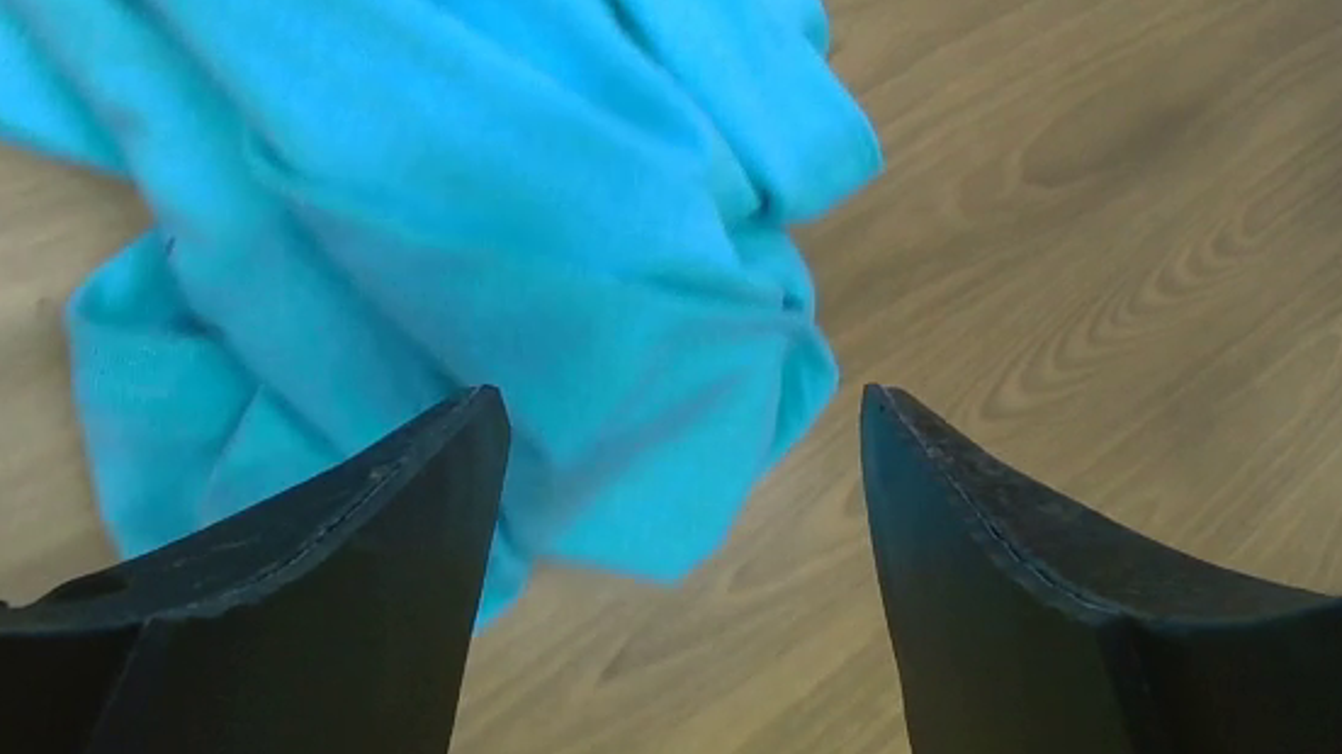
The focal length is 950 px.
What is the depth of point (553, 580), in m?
0.252
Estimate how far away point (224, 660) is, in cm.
6.7
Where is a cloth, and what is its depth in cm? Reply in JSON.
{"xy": [424, 8], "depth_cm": 17.3}
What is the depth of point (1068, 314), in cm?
35.4
